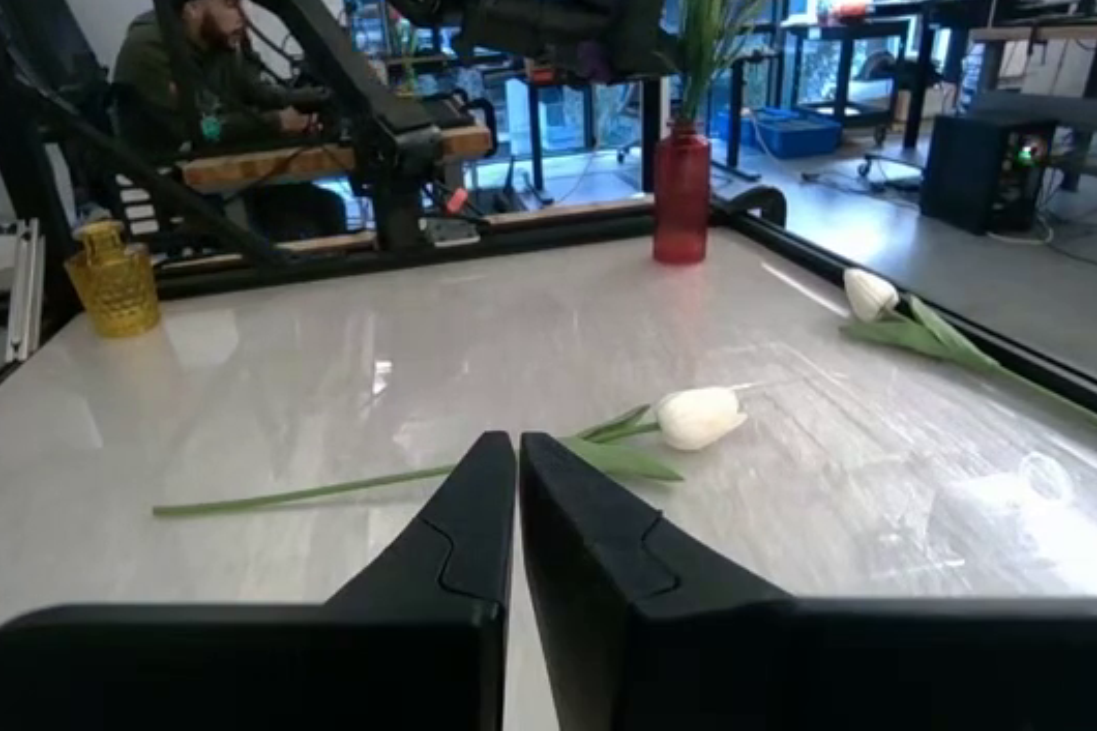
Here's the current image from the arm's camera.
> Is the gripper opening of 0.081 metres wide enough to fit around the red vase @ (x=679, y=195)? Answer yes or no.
yes
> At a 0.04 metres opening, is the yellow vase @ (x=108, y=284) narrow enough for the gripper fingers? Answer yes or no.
no
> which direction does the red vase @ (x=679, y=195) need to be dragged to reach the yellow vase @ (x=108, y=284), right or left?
left
